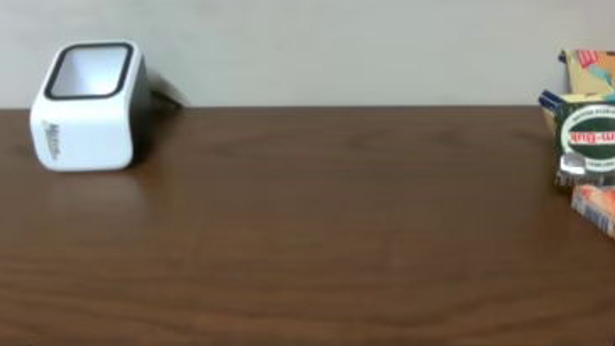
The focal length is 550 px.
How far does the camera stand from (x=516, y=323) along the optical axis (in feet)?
1.070

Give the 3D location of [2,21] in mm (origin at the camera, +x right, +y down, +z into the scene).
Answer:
(-326, -163, 594)

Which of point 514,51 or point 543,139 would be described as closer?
point 543,139

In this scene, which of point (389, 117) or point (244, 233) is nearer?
point (244, 233)

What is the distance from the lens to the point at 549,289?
352 millimetres

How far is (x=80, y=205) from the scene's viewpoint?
46.3cm

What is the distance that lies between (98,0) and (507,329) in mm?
500

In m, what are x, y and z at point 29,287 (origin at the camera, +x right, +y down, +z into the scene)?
(-0.189, 0.078, 0.372)

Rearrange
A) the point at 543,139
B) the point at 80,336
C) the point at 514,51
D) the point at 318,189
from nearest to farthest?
the point at 80,336 → the point at 318,189 → the point at 543,139 → the point at 514,51

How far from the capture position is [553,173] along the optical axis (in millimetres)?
479

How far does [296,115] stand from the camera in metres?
0.605

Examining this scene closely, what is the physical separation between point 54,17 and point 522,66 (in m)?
0.500

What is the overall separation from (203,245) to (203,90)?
0.858 feet

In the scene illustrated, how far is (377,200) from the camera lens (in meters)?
0.451

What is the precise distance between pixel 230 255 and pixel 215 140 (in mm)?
193

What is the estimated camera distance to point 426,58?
1.920 ft

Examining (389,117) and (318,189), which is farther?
(389,117)

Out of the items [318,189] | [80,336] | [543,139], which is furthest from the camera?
[543,139]

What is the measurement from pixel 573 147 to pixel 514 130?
141mm

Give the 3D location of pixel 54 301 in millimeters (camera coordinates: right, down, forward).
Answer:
(-166, 85, 360)

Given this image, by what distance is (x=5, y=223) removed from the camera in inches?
17.37

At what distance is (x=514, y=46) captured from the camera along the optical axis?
574 millimetres

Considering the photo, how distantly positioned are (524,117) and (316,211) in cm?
28.2
